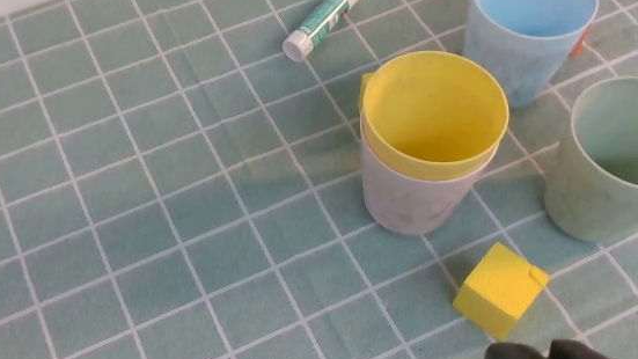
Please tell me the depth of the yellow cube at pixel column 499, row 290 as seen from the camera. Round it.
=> 39 cm or so.
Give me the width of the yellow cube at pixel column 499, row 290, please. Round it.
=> Looks like 4 cm.
